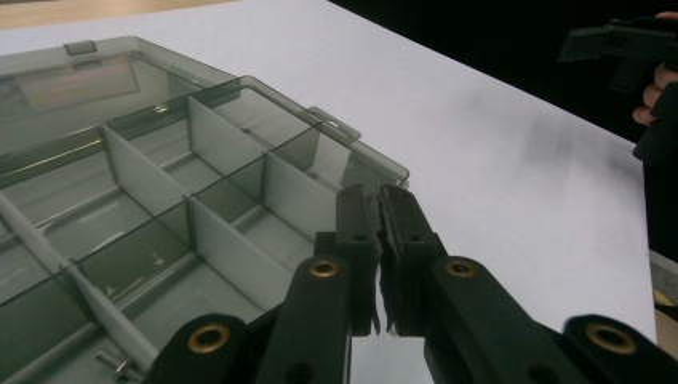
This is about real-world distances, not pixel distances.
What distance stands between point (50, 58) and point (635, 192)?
0.507 m

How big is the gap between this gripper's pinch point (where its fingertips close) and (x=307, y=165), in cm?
12.6

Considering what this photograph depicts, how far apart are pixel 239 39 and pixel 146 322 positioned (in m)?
0.304

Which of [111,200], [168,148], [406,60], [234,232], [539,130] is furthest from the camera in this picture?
[406,60]

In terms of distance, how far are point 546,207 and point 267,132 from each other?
0.223 metres

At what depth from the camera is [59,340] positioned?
13.1 cm

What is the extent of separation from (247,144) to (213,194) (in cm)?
3.8

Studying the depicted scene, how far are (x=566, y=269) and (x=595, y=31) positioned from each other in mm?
196

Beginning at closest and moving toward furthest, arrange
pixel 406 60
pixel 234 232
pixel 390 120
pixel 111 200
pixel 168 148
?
pixel 234 232 → pixel 111 200 → pixel 168 148 → pixel 390 120 → pixel 406 60

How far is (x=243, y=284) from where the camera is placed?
159mm

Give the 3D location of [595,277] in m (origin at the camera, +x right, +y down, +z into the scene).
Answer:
(0.173, 0.058, 0.232)

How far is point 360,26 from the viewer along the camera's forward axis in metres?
0.471

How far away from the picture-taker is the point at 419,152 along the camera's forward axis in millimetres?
289

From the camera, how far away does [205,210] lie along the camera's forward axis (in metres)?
0.144

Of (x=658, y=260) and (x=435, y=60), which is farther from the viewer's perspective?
(x=658, y=260)

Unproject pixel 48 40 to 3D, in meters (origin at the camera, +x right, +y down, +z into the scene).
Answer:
(-0.234, -0.122, 0.277)

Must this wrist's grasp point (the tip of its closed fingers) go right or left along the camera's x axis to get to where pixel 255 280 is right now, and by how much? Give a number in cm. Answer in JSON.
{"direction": "left", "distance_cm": 4.6}

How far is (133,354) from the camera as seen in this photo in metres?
0.125

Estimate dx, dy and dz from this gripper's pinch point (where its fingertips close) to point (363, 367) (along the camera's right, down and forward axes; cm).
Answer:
(0.1, 7.1, 4.2)

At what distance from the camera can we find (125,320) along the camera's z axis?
0.107 m

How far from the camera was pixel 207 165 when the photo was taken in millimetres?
219

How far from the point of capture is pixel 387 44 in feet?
1.471

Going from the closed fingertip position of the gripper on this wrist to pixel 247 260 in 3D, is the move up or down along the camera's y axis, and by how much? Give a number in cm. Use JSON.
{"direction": "down", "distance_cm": 2.1}

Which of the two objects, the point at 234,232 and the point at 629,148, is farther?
the point at 629,148

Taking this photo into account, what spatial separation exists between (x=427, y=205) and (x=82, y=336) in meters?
0.202

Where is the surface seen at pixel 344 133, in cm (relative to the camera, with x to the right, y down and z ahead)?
(0.3, -3.7, 21.8)

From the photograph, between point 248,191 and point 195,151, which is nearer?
point 248,191
